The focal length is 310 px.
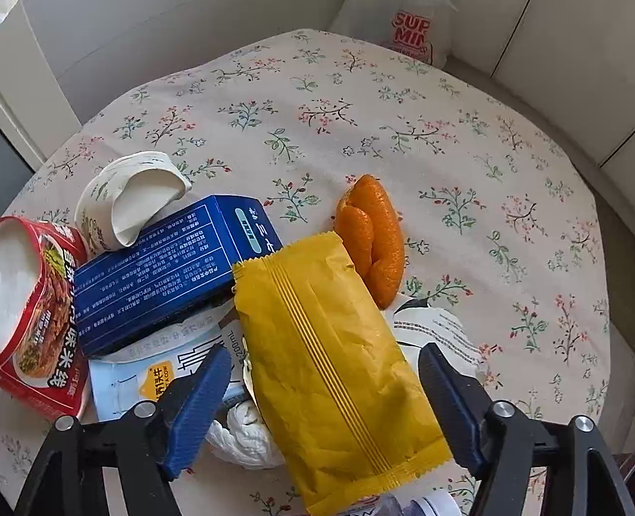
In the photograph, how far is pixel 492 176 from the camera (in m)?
0.244

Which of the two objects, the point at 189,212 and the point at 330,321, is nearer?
the point at 330,321

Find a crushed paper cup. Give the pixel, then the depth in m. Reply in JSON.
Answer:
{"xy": [129, 201], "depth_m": 0.138}

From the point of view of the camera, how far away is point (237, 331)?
152 millimetres

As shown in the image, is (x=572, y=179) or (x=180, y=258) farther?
(x=572, y=179)

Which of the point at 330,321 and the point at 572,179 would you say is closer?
the point at 330,321

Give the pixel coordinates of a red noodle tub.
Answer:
[15,315]

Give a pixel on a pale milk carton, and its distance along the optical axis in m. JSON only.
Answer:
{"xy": [144, 384], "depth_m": 0.137}

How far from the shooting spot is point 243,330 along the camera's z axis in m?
0.137

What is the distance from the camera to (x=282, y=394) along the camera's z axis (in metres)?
0.122

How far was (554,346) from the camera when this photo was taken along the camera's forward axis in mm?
181

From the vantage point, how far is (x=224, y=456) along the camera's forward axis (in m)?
0.128

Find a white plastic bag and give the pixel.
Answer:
[406,13]

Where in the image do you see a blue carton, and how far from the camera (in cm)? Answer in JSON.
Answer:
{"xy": [168, 270], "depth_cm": 15.1}

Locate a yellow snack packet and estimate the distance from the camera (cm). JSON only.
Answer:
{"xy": [307, 295], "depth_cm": 13.8}

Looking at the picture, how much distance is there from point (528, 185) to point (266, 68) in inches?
12.10

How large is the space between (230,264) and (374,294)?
8.7cm

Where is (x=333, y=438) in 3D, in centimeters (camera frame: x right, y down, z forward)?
(0.6, 7.6, 11.2)

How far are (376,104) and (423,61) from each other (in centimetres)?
51.2

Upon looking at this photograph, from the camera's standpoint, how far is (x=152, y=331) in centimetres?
15.1

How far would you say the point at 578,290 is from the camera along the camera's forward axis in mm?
201

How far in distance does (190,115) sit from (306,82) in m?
0.124

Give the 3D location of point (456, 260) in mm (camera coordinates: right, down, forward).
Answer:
(101, 1, 206)
